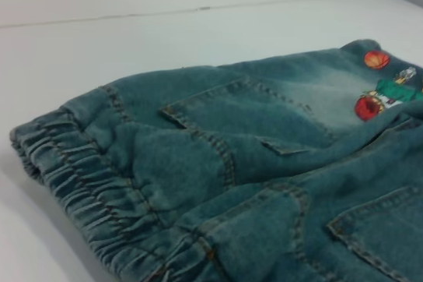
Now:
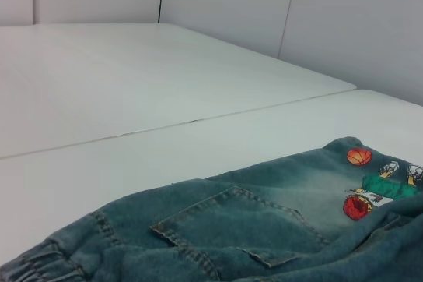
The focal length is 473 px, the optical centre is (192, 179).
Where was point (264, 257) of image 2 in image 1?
[276, 145]
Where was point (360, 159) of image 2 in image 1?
[377, 62]
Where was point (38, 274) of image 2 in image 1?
[53, 142]
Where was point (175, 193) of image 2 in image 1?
[187, 78]
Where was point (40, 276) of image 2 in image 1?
[55, 145]
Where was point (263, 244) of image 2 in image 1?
[273, 136]
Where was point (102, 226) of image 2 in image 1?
[113, 101]
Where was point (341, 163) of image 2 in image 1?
[357, 65]
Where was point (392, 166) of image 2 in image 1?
[408, 72]
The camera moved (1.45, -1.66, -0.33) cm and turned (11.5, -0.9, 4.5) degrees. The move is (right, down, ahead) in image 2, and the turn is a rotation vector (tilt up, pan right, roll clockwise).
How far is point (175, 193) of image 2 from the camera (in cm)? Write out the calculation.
In image 1: (187, 78)
Lens distortion: small
Corrected for the turn = (187, 78) rotated by (-11.5, 0.9, -4.5) degrees = (190, 175)
Disparity in y = 175 − 193 = -18 px
Pixels from centre = 175 − 179 = -4 px
Depth = (focal length × move down − pixels from centre × move ahead) ÷ disparity = (473 × (-1.66) − (-4) × (-0.33)) ÷ (-18) = (-785.18 − 1.32) ÷ (-18) = -786.5 ÷ (-18) = 43.7 cm
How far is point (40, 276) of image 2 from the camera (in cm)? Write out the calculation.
In image 1: (55, 145)
Lens distortion: small
Corrected for the turn = (55, 145) rotated by (-11.5, 0.9, -4.5) degrees = (63, 251)
Disparity in y = 251 − 276 = -25 px
Pixels from centre = 251 − 179 = 72 px
Depth = (focal length × move down − pixels from centre × move ahead) ÷ disparity = (473 × (-1.66) − 72 × (-0.33)) ÷ (-25) = (-785.18 − (-23.76)) ÷ (-25) = -761.42 ÷ (-25) = 30.5 cm
